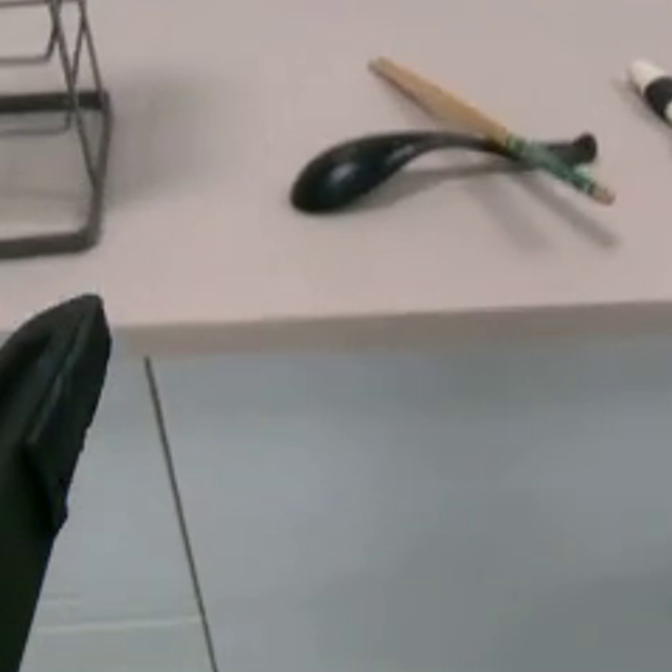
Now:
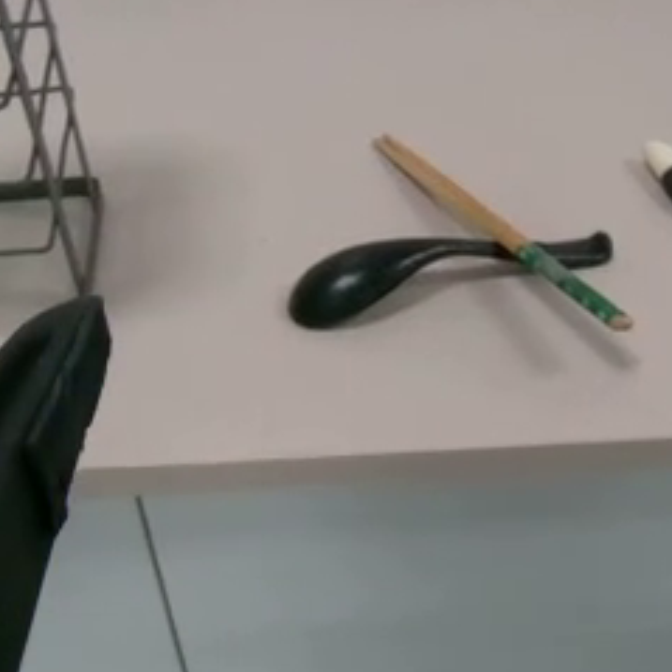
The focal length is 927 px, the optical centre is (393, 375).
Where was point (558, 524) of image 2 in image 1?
[546, 397]
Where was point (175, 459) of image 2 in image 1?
[185, 319]
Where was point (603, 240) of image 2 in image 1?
[588, 140]
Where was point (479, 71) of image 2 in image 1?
[470, 8]
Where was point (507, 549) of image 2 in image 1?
[498, 424]
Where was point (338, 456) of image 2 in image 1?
[338, 316]
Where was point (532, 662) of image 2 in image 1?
[524, 552]
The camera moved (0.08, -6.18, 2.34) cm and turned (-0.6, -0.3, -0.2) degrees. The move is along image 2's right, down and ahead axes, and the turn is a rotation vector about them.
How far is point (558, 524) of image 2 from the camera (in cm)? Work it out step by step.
Match in image 1: (546, 397)
Lens distortion: small
With the camera's turn undone = (546, 397) rotated by (0.6, 0.3, 0.2) degrees = (551, 388)
Disparity in y = 388 - 524 = -136 px
Pixels from centre = 388 - 375 = 13 px
Depth = (focal length · move down - pixels from centre · move ahead) / disparity = (927 · (-6.18) - 13 · 2.34) / (-136) = (-5728.86 - 30.42) / (-136) = -5759.28 / (-136) = 42.3 cm
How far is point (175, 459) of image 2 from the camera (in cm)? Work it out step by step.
Match in image 1: (185, 319)
Lens distortion: small
With the camera's turn undone = (185, 319) rotated by (0.6, 0.3, 0.2) degrees = (190, 309)
Disparity in y = 309 - 459 = -150 px
Pixels from centre = 309 - 375 = -66 px
Depth = (focal length · move down - pixels from centre · move ahead) / disparity = (927 · (-6.18) - (-66) · 2.34) / (-150) = (-5728.86 - (-154.44)) / (-150) = -5574.42 / (-150) = 37.2 cm
